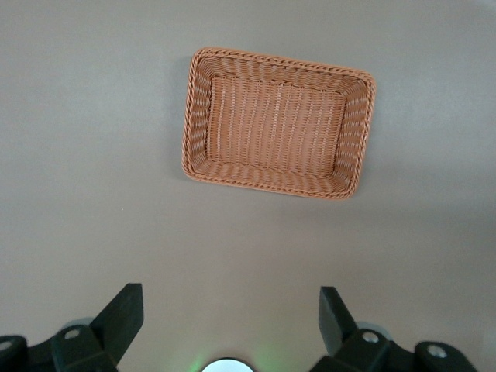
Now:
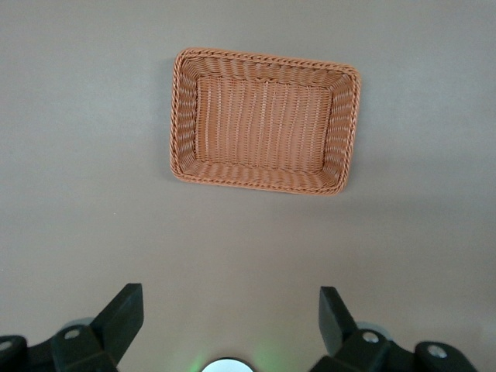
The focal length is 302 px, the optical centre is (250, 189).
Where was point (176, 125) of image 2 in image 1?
[189, 124]
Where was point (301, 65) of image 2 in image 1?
[317, 69]
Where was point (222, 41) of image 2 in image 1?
[238, 42]
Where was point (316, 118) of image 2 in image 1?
[328, 123]
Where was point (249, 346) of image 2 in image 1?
[250, 347]
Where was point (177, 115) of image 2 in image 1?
[191, 114]
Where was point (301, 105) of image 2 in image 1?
[314, 108]
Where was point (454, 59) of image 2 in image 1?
[468, 69]
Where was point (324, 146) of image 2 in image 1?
[335, 150]
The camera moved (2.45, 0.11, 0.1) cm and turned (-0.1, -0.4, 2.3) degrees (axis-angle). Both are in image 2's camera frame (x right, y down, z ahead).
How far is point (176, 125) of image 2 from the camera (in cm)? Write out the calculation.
In image 1: (189, 124)
Lens distortion: small
Corrected for the turn = (189, 124) rotated by (0.1, 0.4, -2.3) degrees = (189, 126)
Shift in x = 189 − 176 = 13 px
Pixels from centre = 189 − 250 = -61 px
Depth = (focal length × move right − pixels from centre × move ahead) / shift = (302 × 2.45 − (-61) × 0.1) / 13 = (739.9 − (-6.1)) / 13 = 746 / 13 = 57.4 cm
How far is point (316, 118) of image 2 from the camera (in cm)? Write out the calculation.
In image 1: (328, 123)
Lens distortion: small
Corrected for the turn = (328, 123) rotated by (0.1, 0.4, -2.3) degrees = (328, 119)
Shift in x = 328 − 316 = 12 px
Pixels from centre = 328 − 250 = 78 px
Depth = (focal length × move right − pixels from centre × move ahead) / shift = (302 × 2.45 − 78 × 0.1) / 12 = (739.9 − 7.8) / 12 = 732.1 / 12 = 61.0 cm
